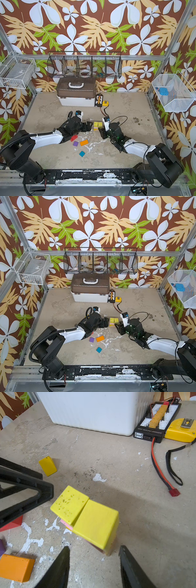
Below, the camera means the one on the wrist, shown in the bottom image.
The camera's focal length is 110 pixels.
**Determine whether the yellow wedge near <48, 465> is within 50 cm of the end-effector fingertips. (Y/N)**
Y.

